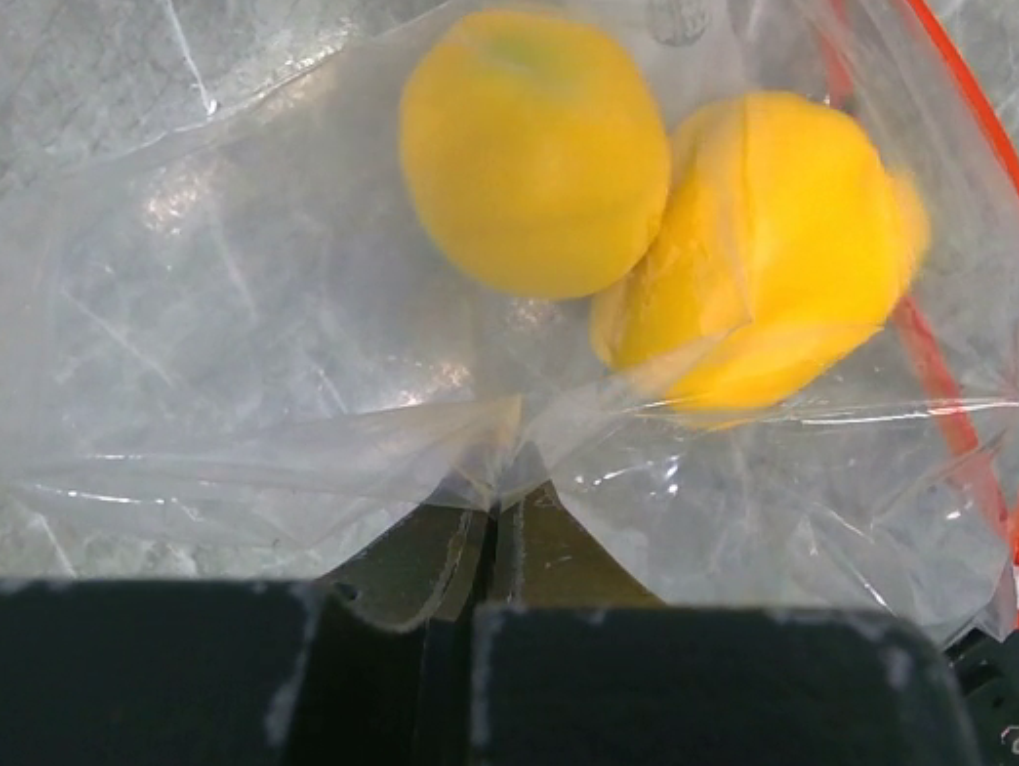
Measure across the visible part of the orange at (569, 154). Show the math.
True span ≈ 6.8 cm
Edges: (401, 154), (668, 154)
Span in pixels = 668 − 401 = 267 px
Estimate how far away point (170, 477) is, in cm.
25.2
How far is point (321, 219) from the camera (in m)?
0.235
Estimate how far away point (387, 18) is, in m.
0.220
